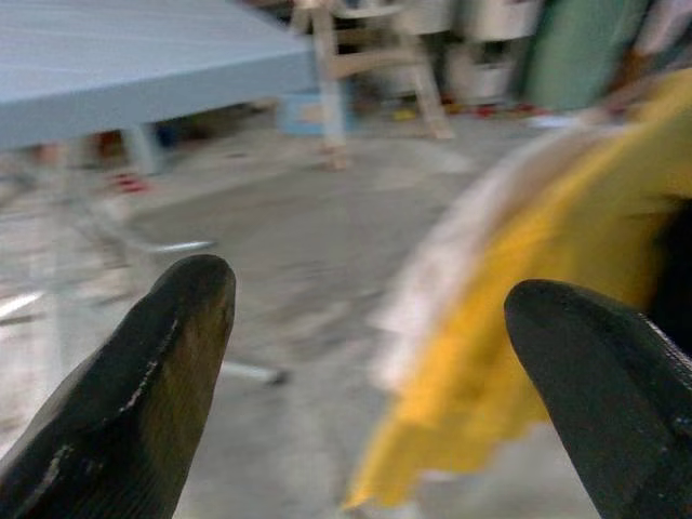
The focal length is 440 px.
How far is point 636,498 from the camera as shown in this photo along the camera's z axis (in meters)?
0.06

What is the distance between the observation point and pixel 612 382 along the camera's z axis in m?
0.07

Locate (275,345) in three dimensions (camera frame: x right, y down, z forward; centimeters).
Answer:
(-17.5, 20.7, 104.9)

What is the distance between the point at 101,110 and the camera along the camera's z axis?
0.41 metres

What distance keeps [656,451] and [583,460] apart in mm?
18

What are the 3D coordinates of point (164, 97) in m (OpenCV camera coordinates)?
(-0.180, -0.158, 0.431)

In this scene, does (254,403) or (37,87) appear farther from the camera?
(254,403)

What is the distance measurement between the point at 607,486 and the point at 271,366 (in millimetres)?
984

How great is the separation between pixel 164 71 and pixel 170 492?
0.45m

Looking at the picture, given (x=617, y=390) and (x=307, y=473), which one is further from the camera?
(x=307, y=473)

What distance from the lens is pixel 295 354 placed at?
103.0 centimetres

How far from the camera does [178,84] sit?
0.43 meters

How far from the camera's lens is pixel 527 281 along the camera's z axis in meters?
0.10

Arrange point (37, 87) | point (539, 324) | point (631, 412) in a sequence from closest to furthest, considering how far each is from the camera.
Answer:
point (631, 412) < point (539, 324) < point (37, 87)

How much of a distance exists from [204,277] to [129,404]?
0.109 ft

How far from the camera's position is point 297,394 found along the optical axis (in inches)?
37.55

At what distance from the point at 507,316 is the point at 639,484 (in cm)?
4.6

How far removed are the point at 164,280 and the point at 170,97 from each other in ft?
1.35

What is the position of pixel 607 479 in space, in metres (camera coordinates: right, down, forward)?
(0.041, 0.035, 0.070)

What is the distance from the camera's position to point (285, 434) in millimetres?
892

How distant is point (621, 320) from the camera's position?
0.07 m

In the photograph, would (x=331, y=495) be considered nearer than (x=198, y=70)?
No

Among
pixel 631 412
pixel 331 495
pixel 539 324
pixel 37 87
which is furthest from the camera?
pixel 331 495
